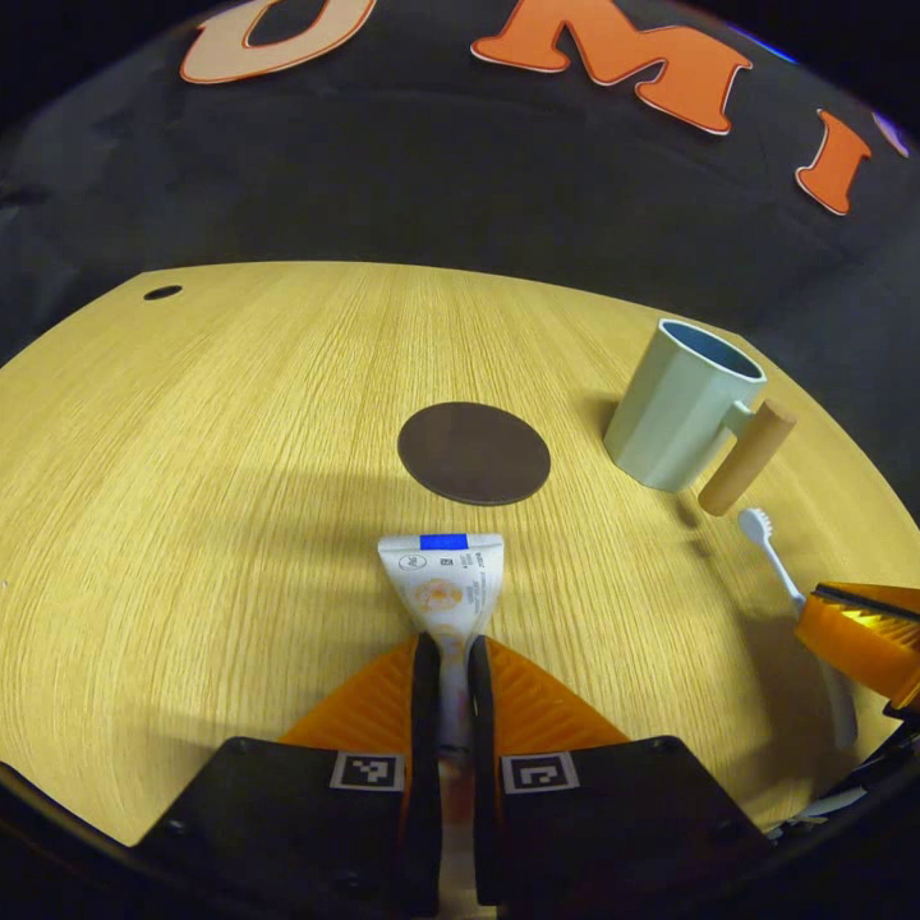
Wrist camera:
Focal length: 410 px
Prompt: How far should the jaws open to grab the coaster at (474, 452)?
Response: About 8.9 cm across.

Prompt: Depth-wise, the toothpaste at (444, 585) or the coaster at (474, 452): which comes first?
Response: The toothpaste is the nearer one.

